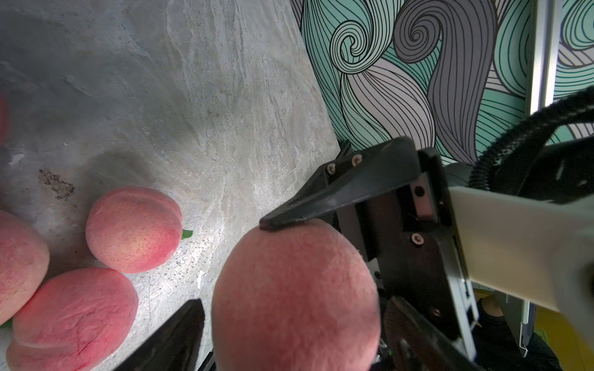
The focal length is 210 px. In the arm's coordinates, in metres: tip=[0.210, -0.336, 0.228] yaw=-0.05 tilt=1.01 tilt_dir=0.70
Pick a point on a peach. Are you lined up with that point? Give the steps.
Peach: at (295, 302)
Spot straight below the gripper: (164, 262)
Error right in the picture ≈ -0.020 m, after correcting for the viewing angle (in raw pixels, the point is right of the landing spot)
Error up in the picture ≈ 0.011 m, after correcting for the viewing angle (in raw pixels, the point is below the landing spot)
Picture right, in the arm's axes = (cos(yaw), sin(yaw)) = (cos(-0.05), sin(-0.05)) = (0.999, -0.050)
Picture up, in the arm's axes = (-sin(yaw), cos(yaw)) = (0.050, 0.999)
Move = error right * picture right + error up * picture up = -0.020 * (0.999, -0.050) + 0.011 * (0.050, 0.999) = (-0.019, 0.012) m
Goal = tip + move = (0.210, -0.336) + (-0.019, 0.012) = (0.191, -0.324) m
Length of the move = sqrt((-0.019)^2 + 0.012^2) = 0.022 m
Lined up (within 0.02 m)? 0.022 >= 0.02, so no
